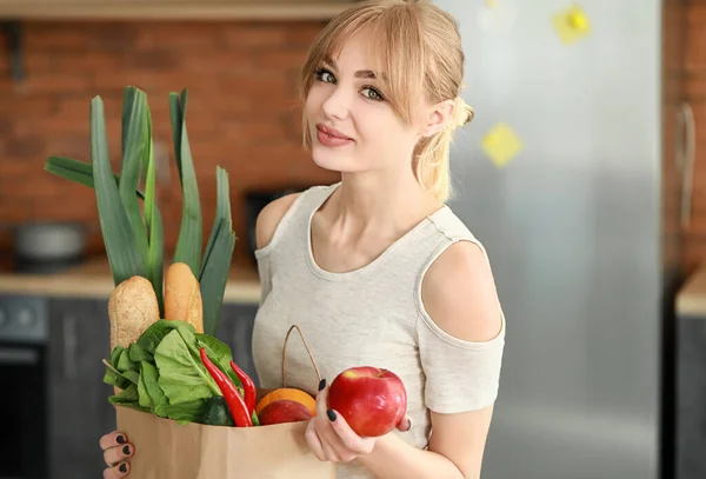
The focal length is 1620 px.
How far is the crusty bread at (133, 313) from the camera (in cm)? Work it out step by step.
Edge pixels: (132, 276), (132, 342)
Physical size: about 7.9 cm
Apparent size = 342 - 276 = 66 px
Depth = focal length * physical size / apparent size = 1620 * 7.9 / 66 = 193.9 cm
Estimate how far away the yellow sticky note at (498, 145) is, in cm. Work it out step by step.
Edge pixels: (514, 131), (488, 157)
Physical size: about 8.0 cm
Apparent size = sqrt((514 - 488)^2 + (157 - 131)^2) = 37 px
Depth = focal length * physical size / apparent size = 1620 * 8.0 / 37 = 350.3 cm
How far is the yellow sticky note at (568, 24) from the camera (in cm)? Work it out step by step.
Edge pixels: (556, 32), (587, 15)
Physical size: about 7.2 cm
Apparent size = sqrt((587 - 556)^2 + (32 - 15)^2) = 35 px
Depth = focal length * physical size / apparent size = 1620 * 7.2 / 35 = 333.3 cm
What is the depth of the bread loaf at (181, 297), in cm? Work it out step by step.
Edge pixels: (172, 263), (202, 332)
Physical size: about 9.3 cm
Apparent size = sqrt((202 - 172)^2 + (332 - 263)^2) = 75 px
Depth = focal length * physical size / apparent size = 1620 * 9.3 / 75 = 200.9 cm
